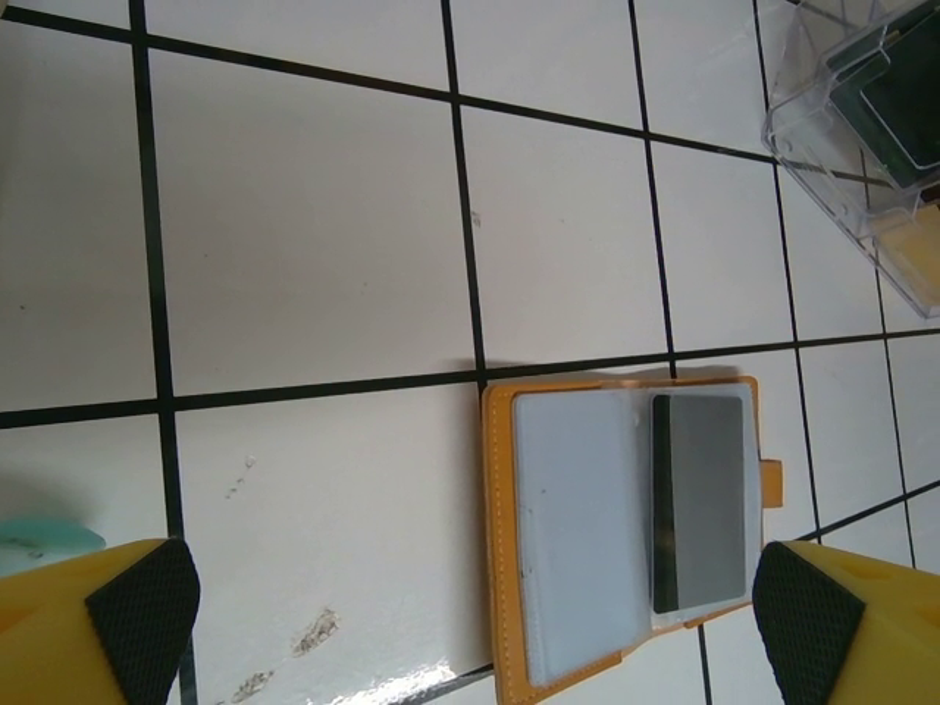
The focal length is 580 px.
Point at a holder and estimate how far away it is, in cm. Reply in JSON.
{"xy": [500, 558], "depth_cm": 18.7}
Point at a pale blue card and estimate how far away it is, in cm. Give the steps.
Pixel: (576, 536)
Edges: (578, 392), (589, 662)
Size in pixels = √((589 − 578)² + (662 − 392)²) = 270 px
True size ≈ 9.5 cm
Distance from the camera = focal length × true size / size in pixels = 580 × 9.5 / 270 = 20.4 cm
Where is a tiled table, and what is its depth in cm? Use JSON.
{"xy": [295, 250], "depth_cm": 17.4}
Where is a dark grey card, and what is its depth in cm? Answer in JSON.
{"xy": [701, 501], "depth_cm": 23.8}
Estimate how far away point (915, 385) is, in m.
0.38
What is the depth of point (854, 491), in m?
0.33
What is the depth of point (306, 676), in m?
0.17
